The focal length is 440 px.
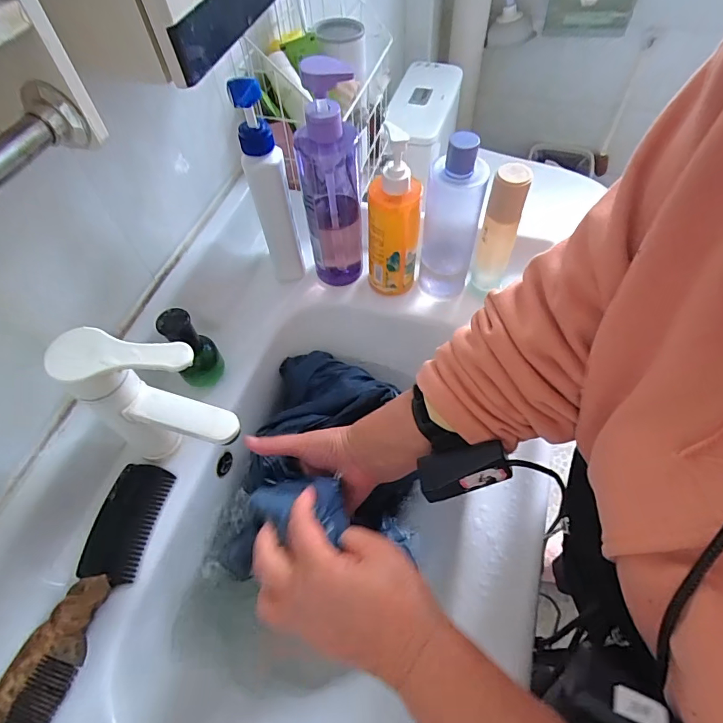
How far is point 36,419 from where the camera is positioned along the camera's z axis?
41.9cm

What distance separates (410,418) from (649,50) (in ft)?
5.15

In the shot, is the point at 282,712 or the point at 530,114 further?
the point at 530,114

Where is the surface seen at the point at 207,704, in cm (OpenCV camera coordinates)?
(-14.9, 33.3, 42.4)

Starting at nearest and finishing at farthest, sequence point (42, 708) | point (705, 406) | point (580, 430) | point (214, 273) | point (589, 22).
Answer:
point (705, 406), point (580, 430), point (42, 708), point (214, 273), point (589, 22)

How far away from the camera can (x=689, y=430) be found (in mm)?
217

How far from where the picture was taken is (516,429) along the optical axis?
0.34 metres

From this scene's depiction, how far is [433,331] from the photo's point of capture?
577mm

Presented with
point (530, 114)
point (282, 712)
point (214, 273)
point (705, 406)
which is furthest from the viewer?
point (530, 114)

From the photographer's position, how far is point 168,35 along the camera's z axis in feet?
1.04

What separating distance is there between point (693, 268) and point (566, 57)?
59.60 inches

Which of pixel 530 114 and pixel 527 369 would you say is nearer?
pixel 527 369

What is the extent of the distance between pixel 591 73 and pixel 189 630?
5.786ft

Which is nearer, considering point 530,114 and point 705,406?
point 705,406

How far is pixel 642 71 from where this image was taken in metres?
1.33

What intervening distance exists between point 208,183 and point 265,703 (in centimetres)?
60.6

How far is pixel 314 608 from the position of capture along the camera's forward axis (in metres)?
0.29

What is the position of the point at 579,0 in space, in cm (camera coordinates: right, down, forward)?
(60.6, -100.2, 121.5)

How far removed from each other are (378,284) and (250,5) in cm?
31.5

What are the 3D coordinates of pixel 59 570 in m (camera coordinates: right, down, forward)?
(-0.291, 0.201, 0.420)

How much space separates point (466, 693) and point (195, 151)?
0.60 metres

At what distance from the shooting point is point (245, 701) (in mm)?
426

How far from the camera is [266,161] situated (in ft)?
1.53
